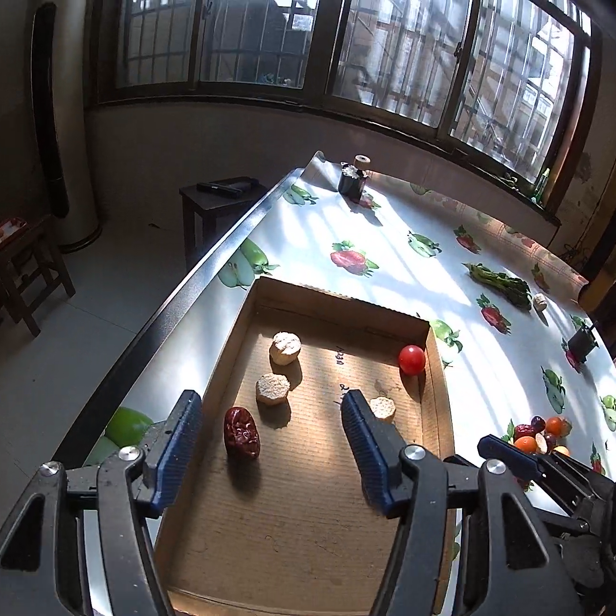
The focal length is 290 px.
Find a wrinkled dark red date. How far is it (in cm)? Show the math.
Position in the image: (240, 433)
Opposite edges: (223, 432), (258, 432)
Size in pixels = 258 - 223 = 35 px
Physical size ≈ 2.5 cm
Distance = focal length * physical size / size in pixels = 290 * 2.5 / 35 = 20.7 cm
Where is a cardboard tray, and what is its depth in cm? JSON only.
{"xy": [280, 533], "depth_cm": 17.2}
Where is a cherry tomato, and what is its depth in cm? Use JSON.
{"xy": [412, 360], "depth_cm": 27.3}
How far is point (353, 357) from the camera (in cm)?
29.1
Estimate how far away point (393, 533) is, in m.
0.17
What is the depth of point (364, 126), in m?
1.00
